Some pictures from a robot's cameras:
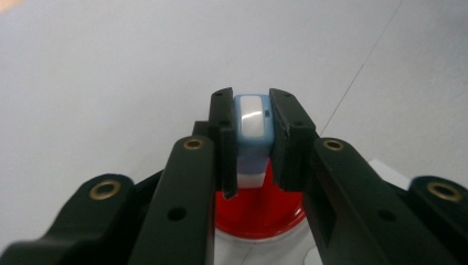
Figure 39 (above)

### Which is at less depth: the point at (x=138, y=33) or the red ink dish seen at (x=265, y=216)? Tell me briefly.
That's the red ink dish seen at (x=265, y=216).

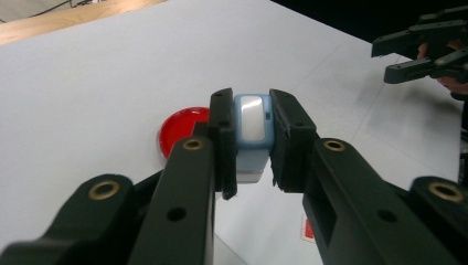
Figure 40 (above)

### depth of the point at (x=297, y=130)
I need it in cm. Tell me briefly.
About 8.2 centimeters from the camera.

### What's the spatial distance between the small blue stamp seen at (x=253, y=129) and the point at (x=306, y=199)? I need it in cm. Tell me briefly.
Roughly 3.4 centimeters.

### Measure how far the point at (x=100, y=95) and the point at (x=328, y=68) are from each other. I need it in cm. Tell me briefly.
Estimated: 31.1 centimeters.

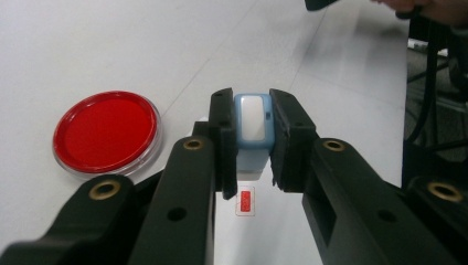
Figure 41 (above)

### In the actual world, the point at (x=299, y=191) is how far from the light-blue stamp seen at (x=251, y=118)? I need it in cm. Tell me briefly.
Looks like 3.5 centimeters.

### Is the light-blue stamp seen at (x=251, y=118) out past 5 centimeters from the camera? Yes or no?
yes

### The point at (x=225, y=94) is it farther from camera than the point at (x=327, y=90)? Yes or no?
no

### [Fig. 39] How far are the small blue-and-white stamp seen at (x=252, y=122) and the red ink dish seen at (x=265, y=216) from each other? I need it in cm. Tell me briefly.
Around 5.1 centimeters, point to point.

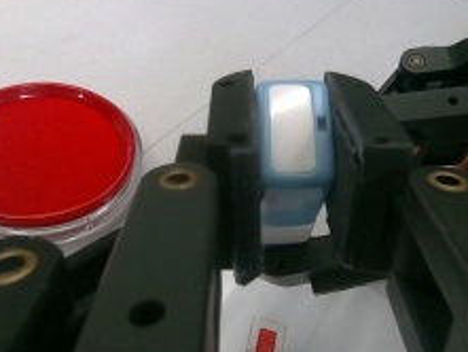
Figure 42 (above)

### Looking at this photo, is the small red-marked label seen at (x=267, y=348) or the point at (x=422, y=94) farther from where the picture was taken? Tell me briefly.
The small red-marked label seen at (x=267, y=348) is further.

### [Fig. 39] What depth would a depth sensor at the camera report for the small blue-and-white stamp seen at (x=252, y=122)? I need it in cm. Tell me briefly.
The small blue-and-white stamp seen at (x=252, y=122) sits about 9.8 centimeters away.

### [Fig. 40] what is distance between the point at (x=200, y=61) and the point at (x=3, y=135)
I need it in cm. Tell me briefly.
It's about 21.6 centimeters.

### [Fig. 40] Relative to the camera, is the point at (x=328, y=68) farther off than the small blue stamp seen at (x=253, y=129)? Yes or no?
yes

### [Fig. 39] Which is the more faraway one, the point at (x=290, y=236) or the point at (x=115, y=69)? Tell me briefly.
The point at (x=115, y=69) is farther.

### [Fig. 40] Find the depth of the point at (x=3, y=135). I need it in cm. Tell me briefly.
20.3 centimeters.

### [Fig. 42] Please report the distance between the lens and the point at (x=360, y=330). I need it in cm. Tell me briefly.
That's 18.5 centimeters.

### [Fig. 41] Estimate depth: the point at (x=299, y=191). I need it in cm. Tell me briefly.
The camera is 9.3 centimeters from the point at (x=299, y=191).

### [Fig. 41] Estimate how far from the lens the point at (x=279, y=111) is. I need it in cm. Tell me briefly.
The depth is 9.5 centimeters.

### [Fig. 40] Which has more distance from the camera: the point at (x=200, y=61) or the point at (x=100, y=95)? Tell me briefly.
The point at (x=200, y=61) is deeper.

